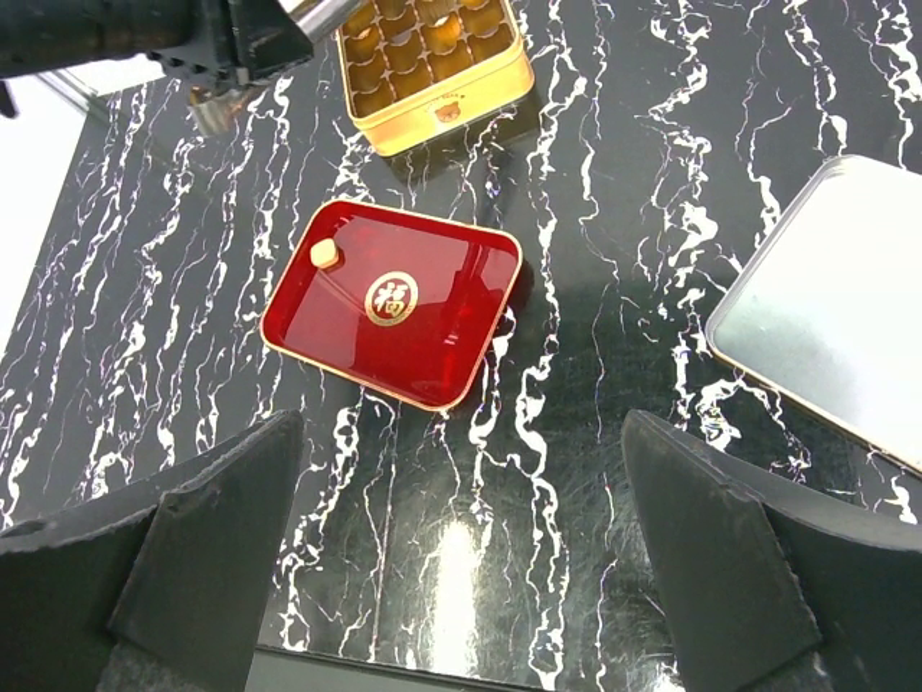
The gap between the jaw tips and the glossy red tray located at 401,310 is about 386 millimetres.
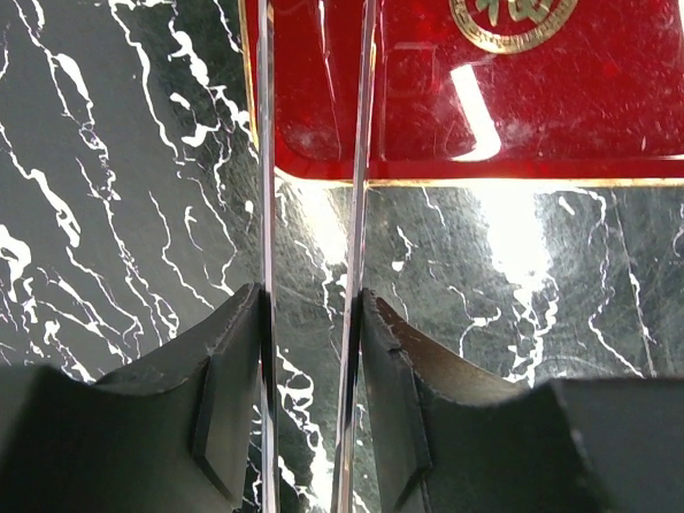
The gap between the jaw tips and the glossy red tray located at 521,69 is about 149 millimetres.
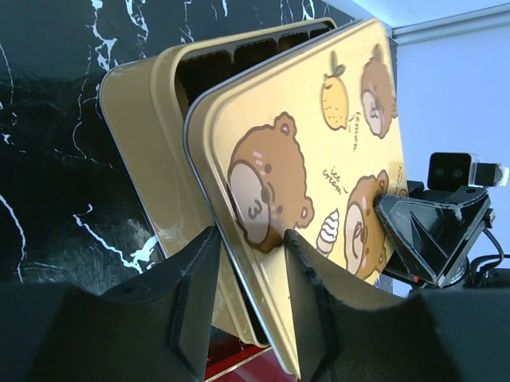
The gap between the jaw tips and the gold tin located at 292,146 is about 46 millimetres.
